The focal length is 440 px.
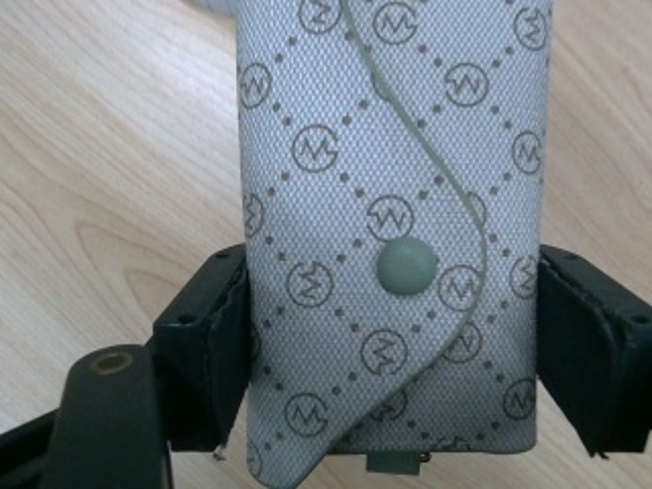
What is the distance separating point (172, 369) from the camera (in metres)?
0.07

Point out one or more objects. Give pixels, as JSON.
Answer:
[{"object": "monogram pouch", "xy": [392, 204]}]

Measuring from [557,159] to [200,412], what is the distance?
193 millimetres

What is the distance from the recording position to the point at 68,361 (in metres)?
0.18

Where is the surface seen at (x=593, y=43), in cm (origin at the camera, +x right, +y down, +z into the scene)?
(12.9, -9.7, 20.4)

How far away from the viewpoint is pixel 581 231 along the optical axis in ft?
0.65

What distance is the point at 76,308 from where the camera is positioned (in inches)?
7.33

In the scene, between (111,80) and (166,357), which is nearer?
(166,357)

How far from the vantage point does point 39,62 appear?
195 mm

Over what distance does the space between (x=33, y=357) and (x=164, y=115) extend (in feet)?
0.37

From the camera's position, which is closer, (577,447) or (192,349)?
(192,349)

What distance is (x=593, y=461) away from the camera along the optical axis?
0.614ft

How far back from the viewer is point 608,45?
0.20 meters

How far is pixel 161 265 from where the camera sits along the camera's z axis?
0.19 metres

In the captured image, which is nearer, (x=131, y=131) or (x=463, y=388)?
(x=463, y=388)

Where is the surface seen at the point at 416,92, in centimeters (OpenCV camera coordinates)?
(1.5, -2.4, 7.0)

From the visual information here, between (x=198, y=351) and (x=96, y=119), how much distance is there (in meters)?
0.16
